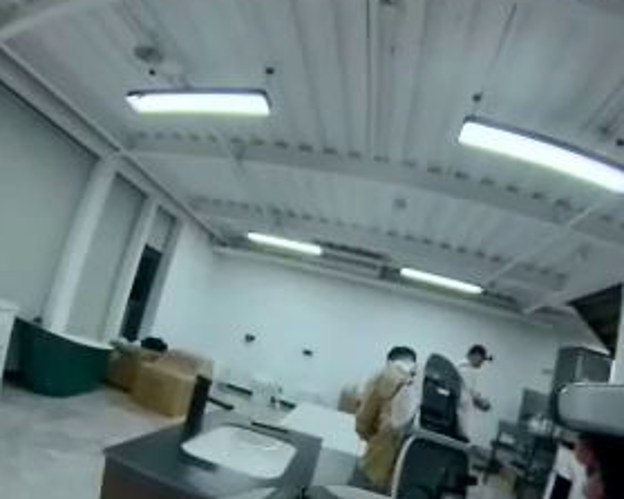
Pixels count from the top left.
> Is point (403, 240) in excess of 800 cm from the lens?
no
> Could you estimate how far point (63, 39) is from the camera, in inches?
86.9 in
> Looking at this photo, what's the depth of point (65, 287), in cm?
319.0 cm
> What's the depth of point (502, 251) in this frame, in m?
4.186 m
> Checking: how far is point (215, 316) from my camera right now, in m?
5.307 m
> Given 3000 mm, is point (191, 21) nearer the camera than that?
yes
